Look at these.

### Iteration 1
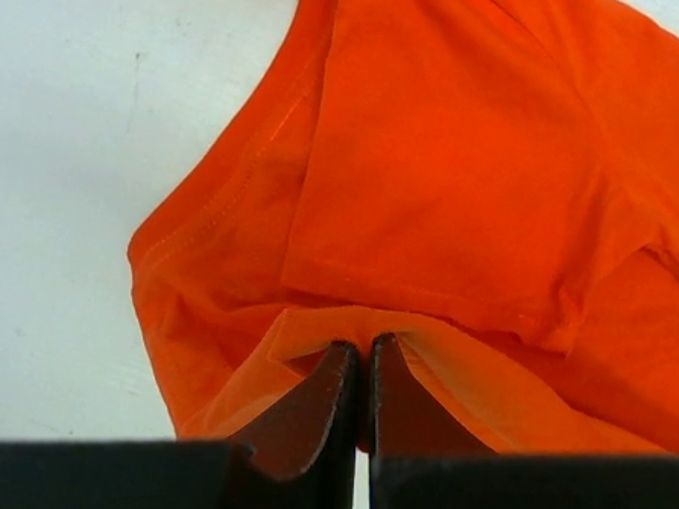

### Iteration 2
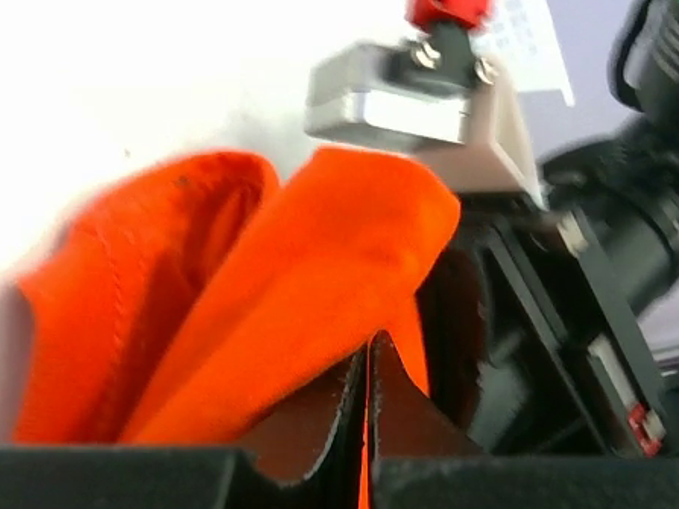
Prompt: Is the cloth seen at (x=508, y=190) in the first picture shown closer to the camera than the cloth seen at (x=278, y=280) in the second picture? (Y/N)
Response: N.

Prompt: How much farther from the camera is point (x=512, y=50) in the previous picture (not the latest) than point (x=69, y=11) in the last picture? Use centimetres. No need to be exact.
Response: 12

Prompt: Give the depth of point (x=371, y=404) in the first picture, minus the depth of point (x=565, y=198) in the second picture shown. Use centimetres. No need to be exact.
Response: -11

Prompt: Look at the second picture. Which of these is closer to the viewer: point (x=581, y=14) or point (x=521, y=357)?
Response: point (x=521, y=357)

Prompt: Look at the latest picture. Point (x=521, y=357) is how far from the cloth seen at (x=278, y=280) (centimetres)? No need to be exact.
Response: 9

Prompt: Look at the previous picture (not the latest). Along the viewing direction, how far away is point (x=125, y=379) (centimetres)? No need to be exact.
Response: 33

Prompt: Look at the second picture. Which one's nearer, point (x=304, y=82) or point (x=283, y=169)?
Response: point (x=283, y=169)

